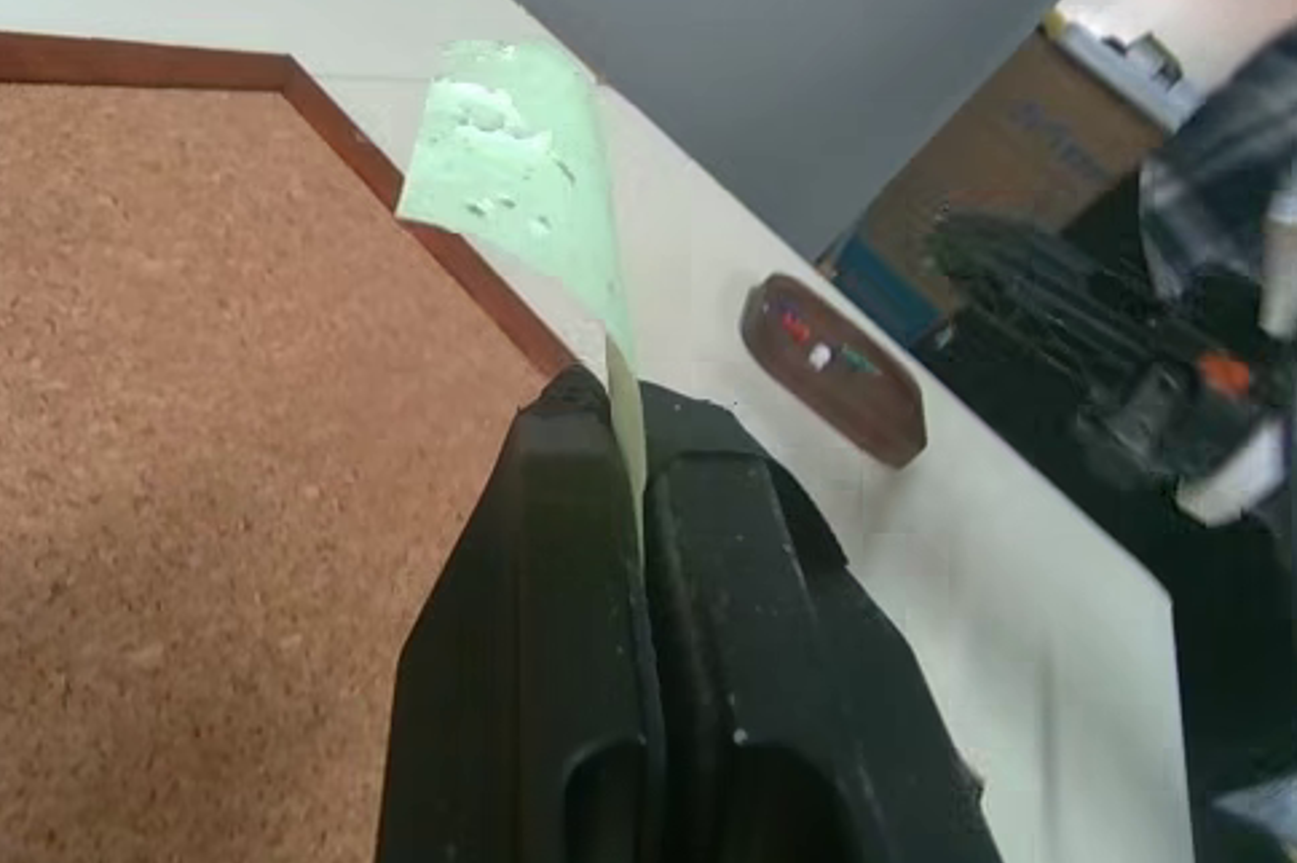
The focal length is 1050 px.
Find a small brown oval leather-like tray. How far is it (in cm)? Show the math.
Position in the image: (874, 414)
Endpoints: (749, 297), (926, 444)
Size in pixels = sqrt((926 - 749)^2 + (444 - 297)^2) = 230 px
Actual size ≈ 9.6 cm
Depth = focal length * actual size / size in pixels = 1050 * 9.6 / 230 = 43.8 cm
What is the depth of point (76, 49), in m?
0.269
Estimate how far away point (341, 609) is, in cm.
19.1
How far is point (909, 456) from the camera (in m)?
0.432
